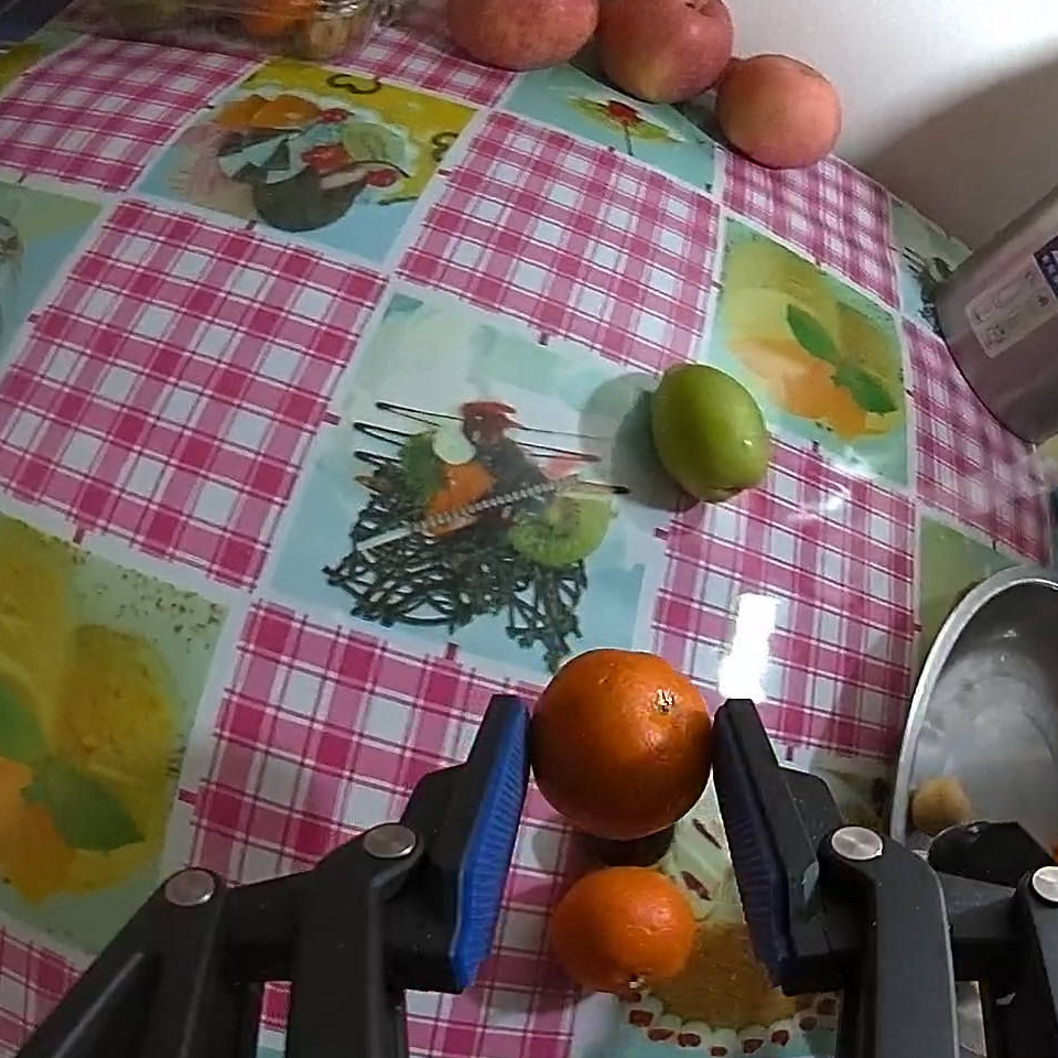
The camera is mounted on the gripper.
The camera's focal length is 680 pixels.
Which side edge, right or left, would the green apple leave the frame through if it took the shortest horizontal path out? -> right
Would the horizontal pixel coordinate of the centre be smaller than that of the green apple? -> yes
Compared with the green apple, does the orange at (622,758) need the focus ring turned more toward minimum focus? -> yes
